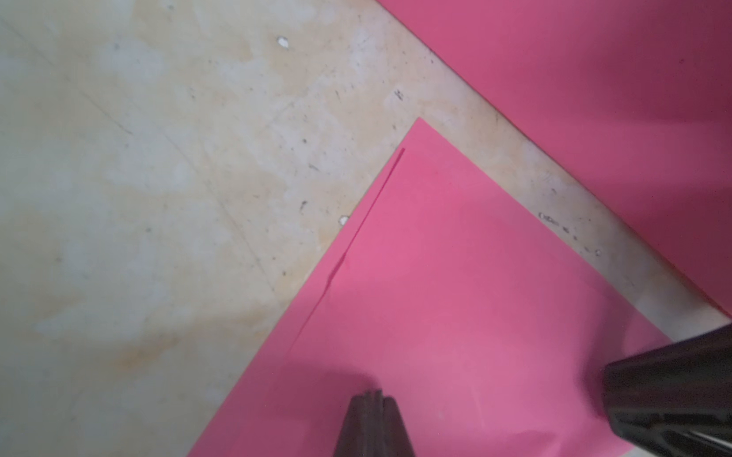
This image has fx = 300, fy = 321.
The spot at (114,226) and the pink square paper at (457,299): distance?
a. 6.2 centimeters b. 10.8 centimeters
b. 10.8 centimeters
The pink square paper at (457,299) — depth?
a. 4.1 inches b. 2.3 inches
a. 4.1 inches
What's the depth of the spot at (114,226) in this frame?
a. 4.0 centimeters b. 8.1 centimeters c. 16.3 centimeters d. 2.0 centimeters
b. 8.1 centimeters
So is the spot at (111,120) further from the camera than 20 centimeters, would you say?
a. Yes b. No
b. No
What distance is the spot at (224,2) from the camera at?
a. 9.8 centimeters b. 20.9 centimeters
a. 9.8 centimeters
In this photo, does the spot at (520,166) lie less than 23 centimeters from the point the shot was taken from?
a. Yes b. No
a. Yes
